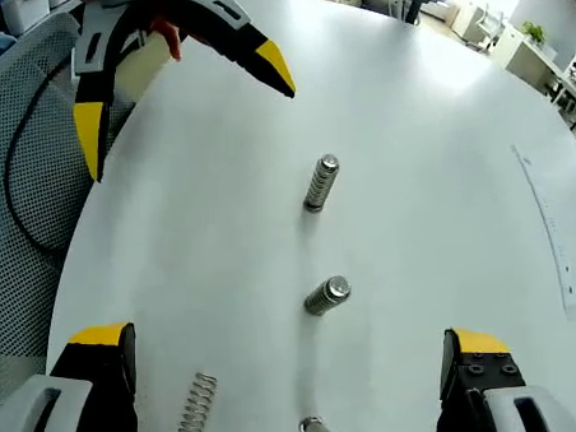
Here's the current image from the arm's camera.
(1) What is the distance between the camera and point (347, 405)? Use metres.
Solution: 0.153
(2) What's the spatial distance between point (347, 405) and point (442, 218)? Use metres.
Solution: 0.192
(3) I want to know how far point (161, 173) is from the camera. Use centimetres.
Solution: 22.2
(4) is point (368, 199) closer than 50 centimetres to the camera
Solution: yep
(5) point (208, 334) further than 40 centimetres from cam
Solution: nope
